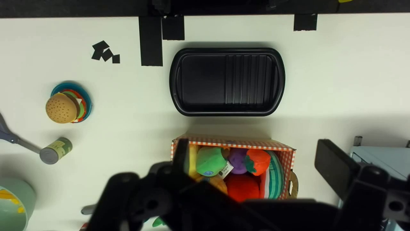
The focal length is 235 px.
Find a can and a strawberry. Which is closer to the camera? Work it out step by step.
Can: at (54, 151), depth ≈ 54.8 cm
Strawberry: at (259, 161), depth ≈ 47.4 cm
Comparison: 47.4 < 54.8
Closer to the camera: strawberry
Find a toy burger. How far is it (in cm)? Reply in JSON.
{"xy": [62, 107], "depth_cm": 51.2}
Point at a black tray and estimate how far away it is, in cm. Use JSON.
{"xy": [203, 80], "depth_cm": 54.3}
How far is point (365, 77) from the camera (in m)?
0.538
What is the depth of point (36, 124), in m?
0.593
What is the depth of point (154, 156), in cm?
61.3
